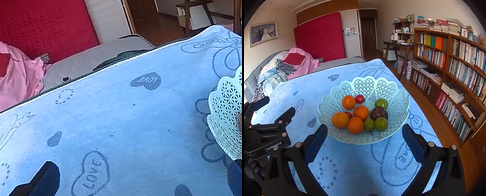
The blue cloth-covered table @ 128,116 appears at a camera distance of 0.35 metres.
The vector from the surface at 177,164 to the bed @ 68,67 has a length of 1.85 metres.
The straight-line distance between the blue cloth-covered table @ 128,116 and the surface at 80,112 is 0.11 metres.
